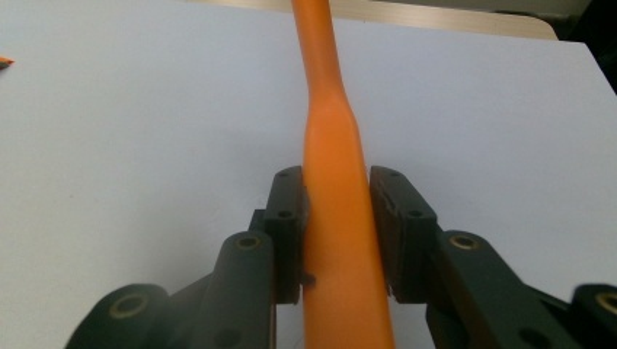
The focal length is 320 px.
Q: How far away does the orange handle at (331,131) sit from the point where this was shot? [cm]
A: 12.3
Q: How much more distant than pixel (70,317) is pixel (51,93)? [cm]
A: 10.4
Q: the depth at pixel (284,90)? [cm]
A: 24.4
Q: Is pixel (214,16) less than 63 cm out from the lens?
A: Yes.
